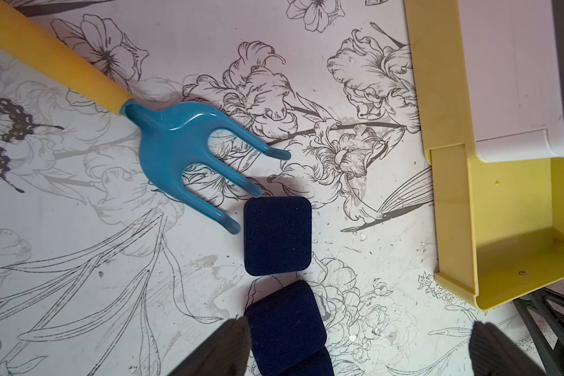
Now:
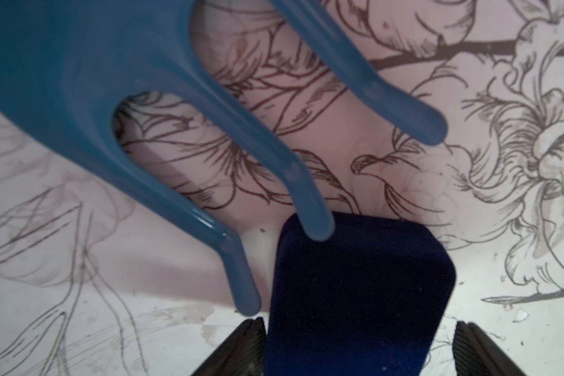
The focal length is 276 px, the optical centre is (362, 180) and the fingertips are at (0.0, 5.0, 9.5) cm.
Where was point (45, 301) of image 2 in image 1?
[141, 265]
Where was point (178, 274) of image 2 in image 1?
[202, 241]
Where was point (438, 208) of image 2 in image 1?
[306, 190]
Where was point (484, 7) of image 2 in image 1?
[299, 121]
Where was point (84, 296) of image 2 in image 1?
[159, 259]
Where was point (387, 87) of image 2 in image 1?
[274, 149]
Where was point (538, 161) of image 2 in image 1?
[339, 165]
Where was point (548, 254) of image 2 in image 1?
[361, 203]
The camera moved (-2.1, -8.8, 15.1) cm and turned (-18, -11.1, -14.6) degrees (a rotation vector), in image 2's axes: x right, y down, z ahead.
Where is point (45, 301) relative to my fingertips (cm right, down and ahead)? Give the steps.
In image 1: (141, 265)
Lens distortion: small
Without the rotation = (141, 265) rotated by (18, 11.1, 14.6) degrees = (218, 128)
Parallax in x = 218 - 45 = 173 px
Pixels from centre = 218 - 362 = -144 px
Depth = (focal length × move right - pixels from centre × move ahead) / parallax = (276 × (-2.1) - (-144) × 15.1) / 173 = (-579.6 - (-2174.4)) / 173 = 1594.8 / 173 = 9.2 cm
Right of the camera ≈ -10.6 cm
Down from the camera ≈ 3.8 cm
From the fingertips = (right, down, depth) - fingertips = (-10.6, 3.8, 9.2) - (0.0, 5.0, 9.5) = (-10.6, -1.2, -0.3) cm
Between the fingers? no
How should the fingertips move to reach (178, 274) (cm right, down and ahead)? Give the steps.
In image 1: (202, 241)
Lens distortion: small
Without the rotation = (202, 241) rotated by (18, 11.1, 14.6) degrees = (268, 120)
Parallax in y = 120 - 274 = -154 px
Pixels from centre = 120 - 180 = -60 px
Depth = (focal length × move down - pixels from centre × move ahead) / parallax = (276 × (-8.8) - (-60) × 15.1) / (-154) = (-2428.8 - (-906)) / (-154) = -1522.8 / (-154) = 9.9 cm
Right of the camera ≈ -6.6 cm
Down from the camera ≈ 3.2 cm
From the fingertips = (right, down, depth) - fingertips = (-6.6, 3.2, 9.9) - (0.0, 5.0, 9.5) = (-6.6, -1.8, 0.4) cm
Between the fingers? no
